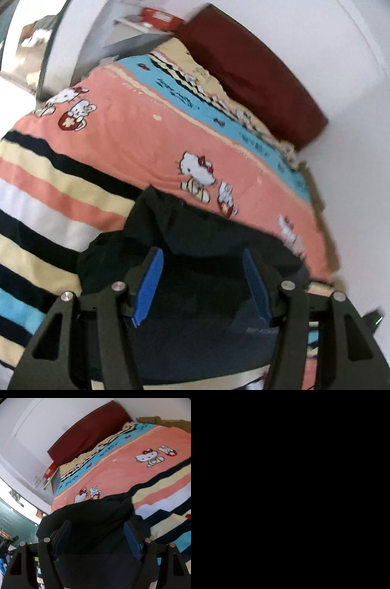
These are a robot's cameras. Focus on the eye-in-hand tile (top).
deeper object, the dark red pillow at pixel (254, 69) vs the cartoon-cat blanket at pixel (116, 141): dark red pillow
Distance (the dark red pillow at pixel (254, 69), pixel (112, 227)) (cm): 135.4
pixel (147, 77) observed depth (cm): 71.8
pixel (346, 287) farther than pixel (112, 227) by (cm): 37.9
